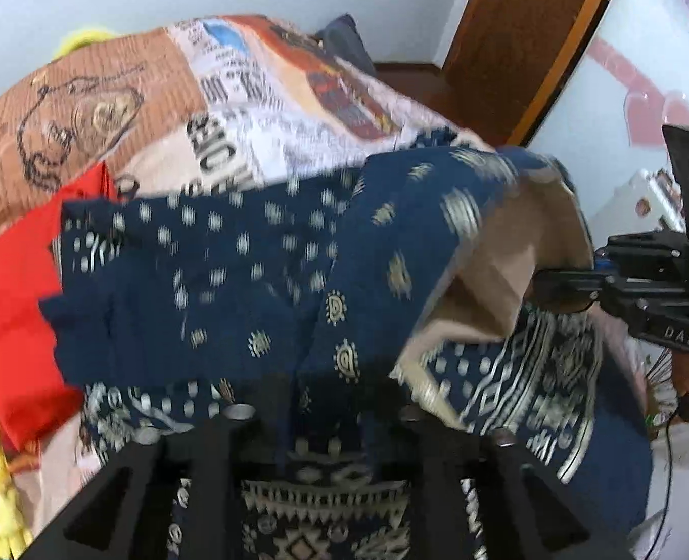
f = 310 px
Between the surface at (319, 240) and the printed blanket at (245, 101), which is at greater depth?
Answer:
printed blanket at (245, 101)
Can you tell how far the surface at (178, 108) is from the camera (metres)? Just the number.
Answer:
0.32
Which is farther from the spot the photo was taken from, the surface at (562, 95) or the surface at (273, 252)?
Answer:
surface at (562, 95)
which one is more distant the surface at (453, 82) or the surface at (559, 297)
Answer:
surface at (453, 82)
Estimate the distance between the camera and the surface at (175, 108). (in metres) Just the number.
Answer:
0.32
